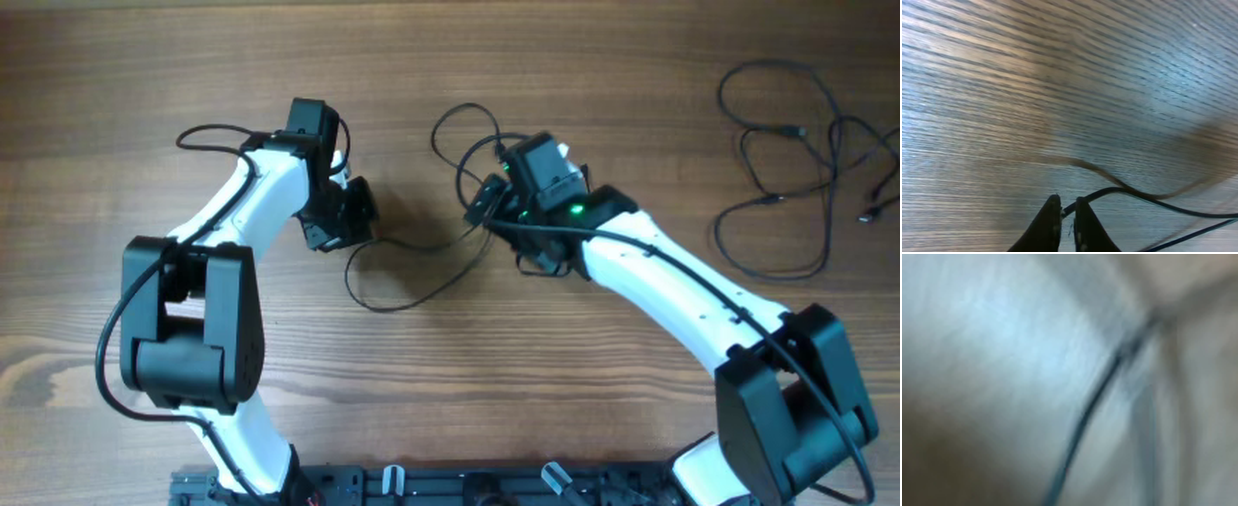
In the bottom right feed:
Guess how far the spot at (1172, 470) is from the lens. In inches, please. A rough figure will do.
approximately 7 inches

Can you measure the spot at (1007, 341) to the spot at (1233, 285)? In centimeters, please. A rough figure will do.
approximately 8 centimeters

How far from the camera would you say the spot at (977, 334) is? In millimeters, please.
approximately 191 millimeters

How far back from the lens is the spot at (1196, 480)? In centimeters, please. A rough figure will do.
approximately 16 centimeters

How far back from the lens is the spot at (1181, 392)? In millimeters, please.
approximately 159 millimeters

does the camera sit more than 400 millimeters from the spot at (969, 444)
no

